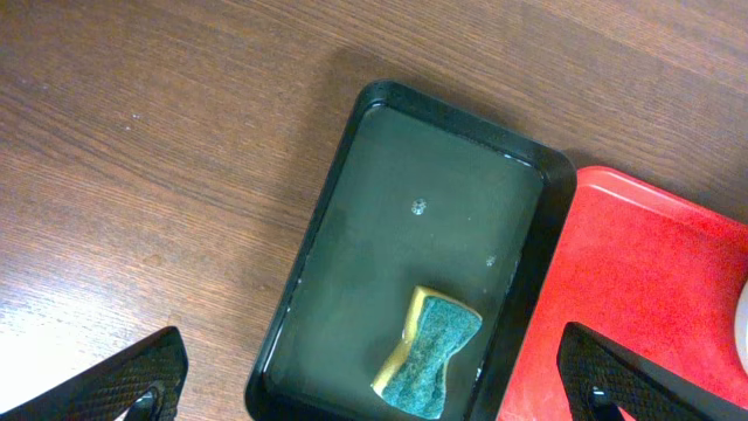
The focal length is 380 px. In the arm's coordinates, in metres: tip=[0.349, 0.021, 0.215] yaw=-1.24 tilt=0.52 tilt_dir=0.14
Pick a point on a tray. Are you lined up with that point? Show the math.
Tray: pixel (648, 275)
Spot straight below the gripper: (343, 266)
Gap right in the image: about 0.284 m
Gap up in the image: about -0.009 m
Image right, in the arm's axes = (cos(yaw), sin(yaw)) = (cos(-1.24), sin(-1.24)) = (0.325, -0.946)
Image up, in the arm's axes = (-sin(yaw), cos(yaw)) = (0.946, 0.325)
Move = gap right * image right + gap up * image up = 0.284 * (0.325, -0.946) + (-0.009) * (0.946, 0.325) = (0.084, -0.272) m
Goal = tip + move = (0.349, 0.021) + (0.084, -0.272) = (0.433, -0.251) m
Length of the move = sqrt(0.084^2 + (-0.272)^2) = 0.285 m
Lined up (within 0.02 m)? 0.285 >= 0.02, so no
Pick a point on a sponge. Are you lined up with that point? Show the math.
Sponge: pixel (442, 322)
Spot straight below the gripper: (343, 266)
Gap right in the image: about 0.078 m
Gap up in the image: about -0.041 m
Image right, in the arm's axes = (cos(yaw), sin(yaw)) = (cos(-1.24), sin(-1.24)) = (0.325, -0.946)
Image up, in the arm's axes = (-sin(yaw), cos(yaw)) = (0.946, 0.325)
Move = gap right * image right + gap up * image up = 0.078 * (0.325, -0.946) + (-0.041) * (0.946, 0.325) = (-0.013, -0.087) m
Goal = tip + move = (0.349, 0.021) + (-0.013, -0.087) = (0.336, -0.066) m
Length of the move = sqrt((-0.013)^2 + (-0.087)^2) = 0.088 m
Lined up (within 0.02 m)? 0.088 >= 0.02, so no
